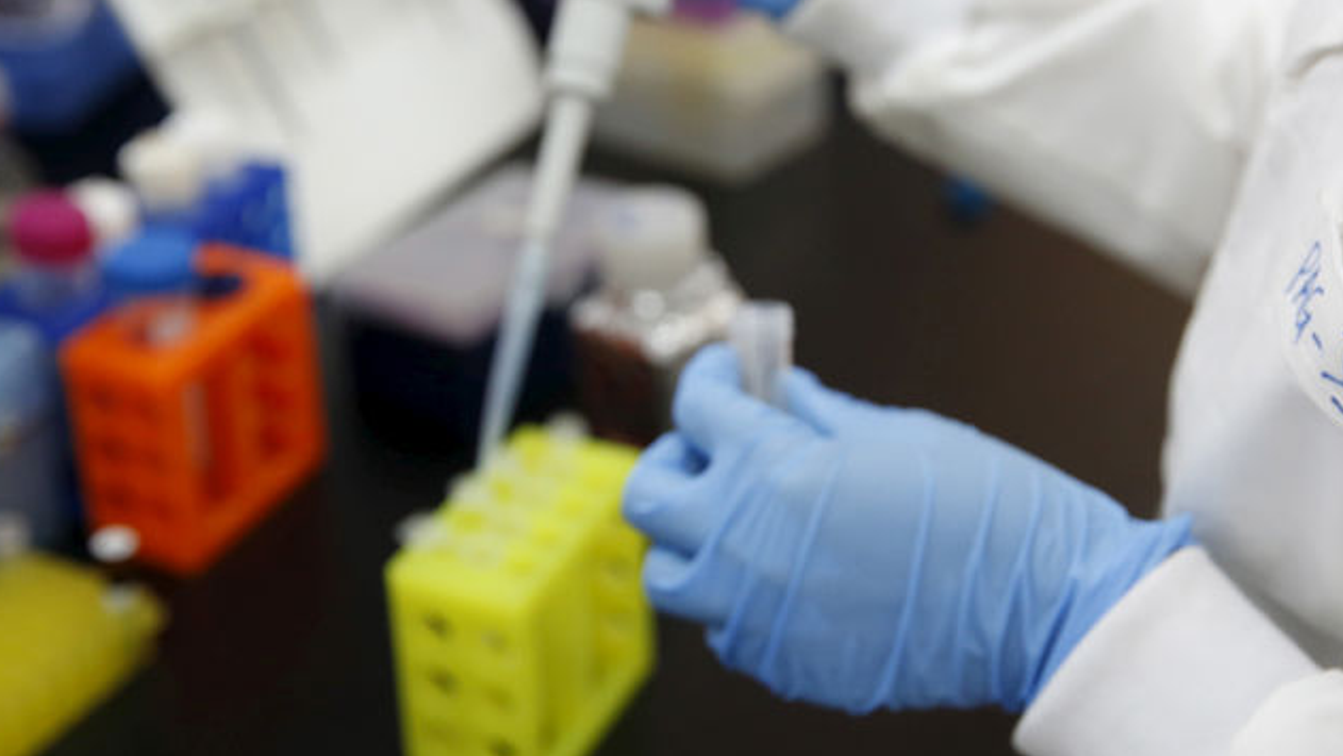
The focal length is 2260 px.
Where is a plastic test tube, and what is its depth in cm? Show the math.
Location: (164, 309)
Opposite edges: (143, 231), (207, 469)
Apparent size = sqrt((207 - 143)^2 + (469 - 231)^2) = 246 px
Physical size ≈ 8.9 cm
Distance from the camera = focal length * physical size / apparent size = 2260 * 8.9 / 246 = 81.8 cm
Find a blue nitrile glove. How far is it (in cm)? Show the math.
Location: (875, 548)
Opposite edges: (628, 488), (1118, 599)
Apparent size = sqrt((1118 - 628)^2 + (599 - 488)^2) = 502 px
Physical size ≈ 15.2 cm
Distance from the camera = focal length * physical size / apparent size = 2260 * 15.2 / 502 = 68.4 cm
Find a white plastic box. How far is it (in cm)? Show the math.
Location: (714, 99)
Opposite edges: (599, 107), (828, 96)
Apparent size = sqrt((828 - 599)^2 + (107 - 96)^2) = 229 px
Physical size ≈ 11.1 cm
Distance from the camera = focal length * physical size / apparent size = 2260 * 11.1 / 229 = 109.5 cm
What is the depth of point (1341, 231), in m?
0.65
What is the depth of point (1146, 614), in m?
0.67
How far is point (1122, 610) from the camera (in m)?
0.67
